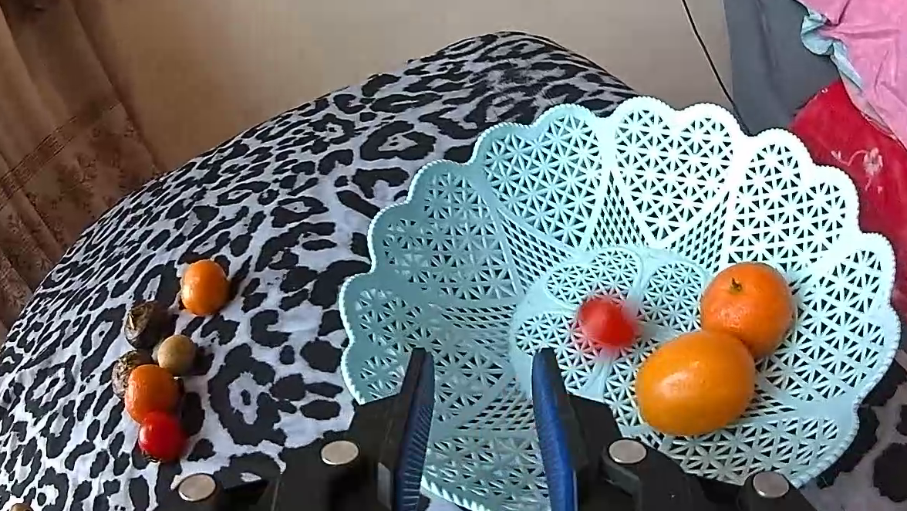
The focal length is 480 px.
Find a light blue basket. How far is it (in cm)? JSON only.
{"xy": [639, 201], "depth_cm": 24.3}
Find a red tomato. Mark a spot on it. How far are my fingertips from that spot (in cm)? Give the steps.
Where the fingertips would meet: pixel (481, 376), depth: about 12.9 cm
Red tomato: pixel (605, 319), depth: about 18.5 cm
Ahead = object depth - fingertip depth = 18.5 - 12.9 = 5.6 cm
Right of the fingertips: about 5.1 cm
Down from the fingertips: about -0.7 cm
Distance = sqrt(ahead^2 + right^2 + down^2) = sqrt(5.6^2 + 5.1^2 + (-0.7)^2) = 7.6 cm
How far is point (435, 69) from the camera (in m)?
0.512
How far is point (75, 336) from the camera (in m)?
0.334
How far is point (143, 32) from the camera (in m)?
0.968
